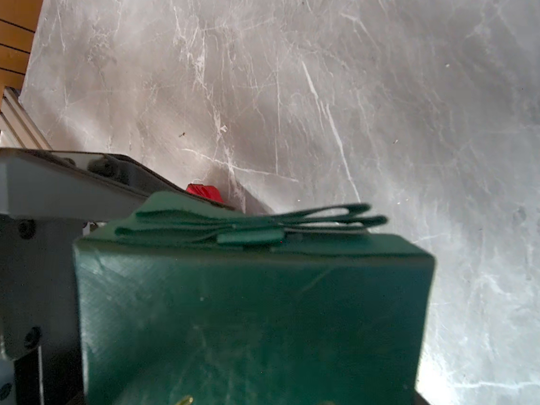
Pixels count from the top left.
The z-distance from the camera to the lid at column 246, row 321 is 7.3 centimetres.
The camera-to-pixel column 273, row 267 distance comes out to 7.2 centimetres.
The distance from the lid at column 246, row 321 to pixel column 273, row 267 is 1.4 centimetres.
